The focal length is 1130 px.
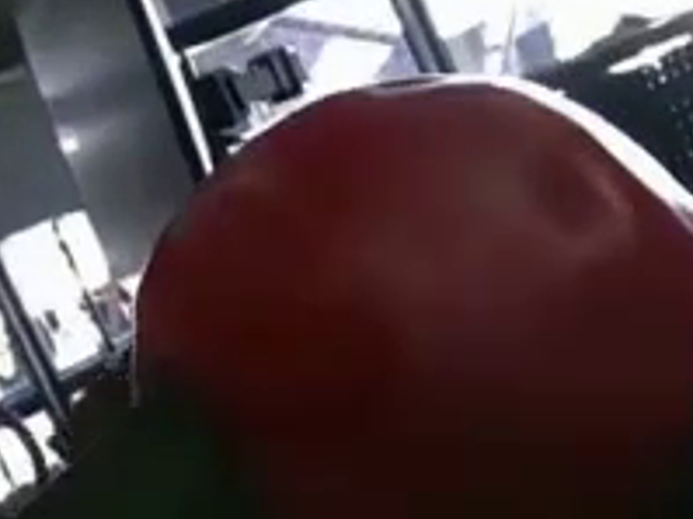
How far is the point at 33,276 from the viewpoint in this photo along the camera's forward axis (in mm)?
3346

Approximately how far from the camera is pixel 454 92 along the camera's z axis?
4.16 inches

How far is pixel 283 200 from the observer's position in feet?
0.326

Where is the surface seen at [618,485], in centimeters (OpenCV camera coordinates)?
(2.3, 1.9, 9.5)

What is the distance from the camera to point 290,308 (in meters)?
0.095

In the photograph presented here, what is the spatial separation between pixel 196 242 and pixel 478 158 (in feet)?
0.087

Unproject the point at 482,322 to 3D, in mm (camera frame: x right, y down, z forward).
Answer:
(11, 5, 93)

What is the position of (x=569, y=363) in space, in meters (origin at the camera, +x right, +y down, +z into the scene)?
(0.018, 0.009, 0.094)

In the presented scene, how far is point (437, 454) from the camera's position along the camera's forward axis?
0.093m

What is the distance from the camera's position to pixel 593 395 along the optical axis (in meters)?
0.094

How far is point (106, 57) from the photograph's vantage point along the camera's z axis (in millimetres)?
909

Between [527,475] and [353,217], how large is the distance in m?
0.026

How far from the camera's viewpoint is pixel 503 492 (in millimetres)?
94

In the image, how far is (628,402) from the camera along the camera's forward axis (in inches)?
3.72
